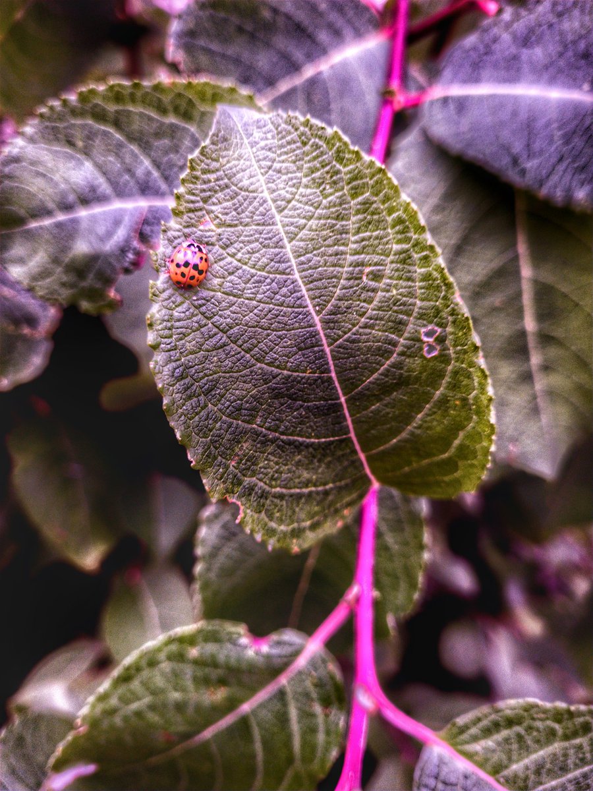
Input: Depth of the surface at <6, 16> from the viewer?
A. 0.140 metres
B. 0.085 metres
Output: A
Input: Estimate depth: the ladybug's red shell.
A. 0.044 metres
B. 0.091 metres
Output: B
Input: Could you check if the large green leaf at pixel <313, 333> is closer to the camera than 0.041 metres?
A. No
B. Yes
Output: A
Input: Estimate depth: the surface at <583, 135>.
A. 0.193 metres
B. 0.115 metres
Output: B
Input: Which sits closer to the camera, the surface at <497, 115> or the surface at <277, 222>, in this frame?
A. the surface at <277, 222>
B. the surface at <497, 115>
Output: A
